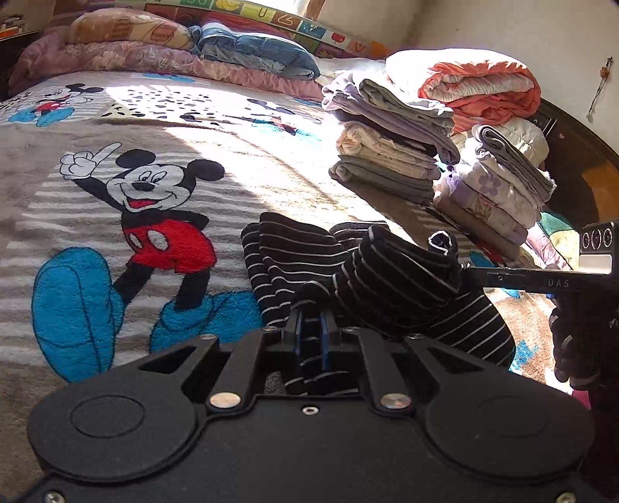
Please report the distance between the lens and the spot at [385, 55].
159.9 cm.
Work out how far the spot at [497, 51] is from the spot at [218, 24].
146.2 cm.
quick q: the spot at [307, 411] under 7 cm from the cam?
Yes.
